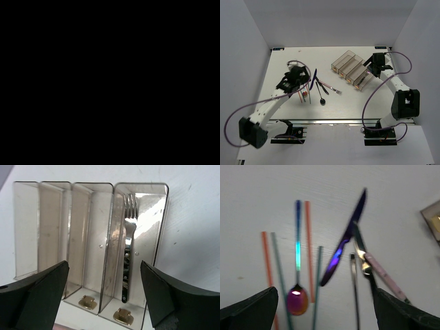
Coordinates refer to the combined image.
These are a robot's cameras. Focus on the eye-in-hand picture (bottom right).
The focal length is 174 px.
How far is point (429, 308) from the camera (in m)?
0.370
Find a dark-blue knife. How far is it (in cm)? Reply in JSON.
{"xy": [342, 246], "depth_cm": 33.2}
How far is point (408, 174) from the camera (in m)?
0.369
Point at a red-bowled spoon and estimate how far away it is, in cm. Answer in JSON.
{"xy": [297, 298], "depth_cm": 29.5}
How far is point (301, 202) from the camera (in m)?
0.320
